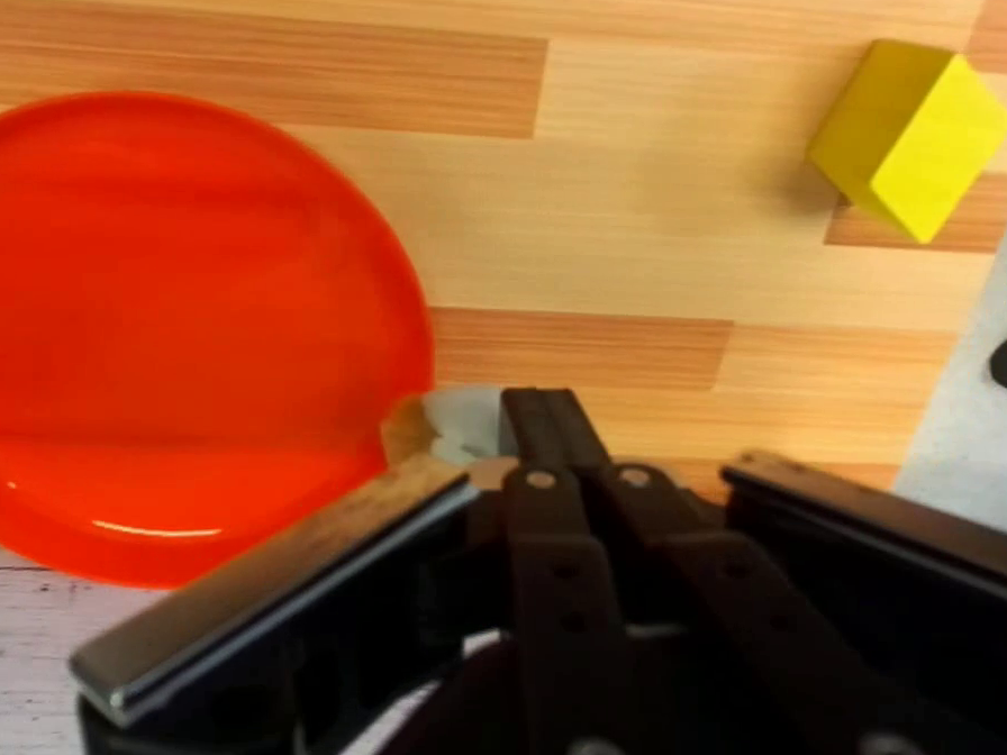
[INFO] the yellow block physical width: 4.6 cm
[INFO] depth order the yellow block vs the round orange-red plate - farther: the round orange-red plate
